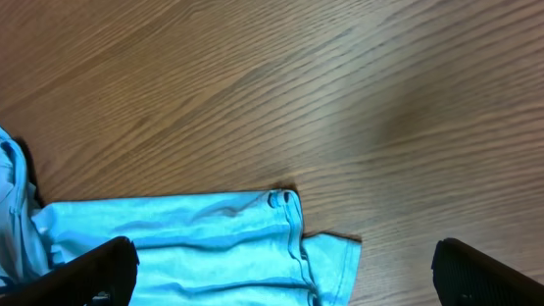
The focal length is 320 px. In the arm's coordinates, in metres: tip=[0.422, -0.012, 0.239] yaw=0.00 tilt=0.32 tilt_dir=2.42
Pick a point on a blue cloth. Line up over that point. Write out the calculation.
Blue cloth: pixel (229, 262)
Where the gripper would land: (344, 122)
Offset right in the picture ≈ -0.130 m
Offset up in the picture ≈ -0.177 m
Picture right, in the arm's axes = (cos(yaw), sin(yaw)) = (cos(0.00), sin(0.00)) = (1.000, 0.000)
Picture up, in the arm's axes = (-sin(yaw), cos(yaw)) = (0.000, 1.000)
Move = offset right × picture right + offset up × picture up = -0.130 × (1.000, 0.000) + (-0.177) × (0.000, 1.000) = (-0.130, -0.177) m
Target = tip + move = (0.422, -0.012) + (-0.130, -0.177) = (0.292, -0.189) m
Distance to move = √((-0.130)² + (-0.177)²) = 0.220 m
Lined up before the move (within 0.02 m)? 0.220 ≥ 0.02, so no
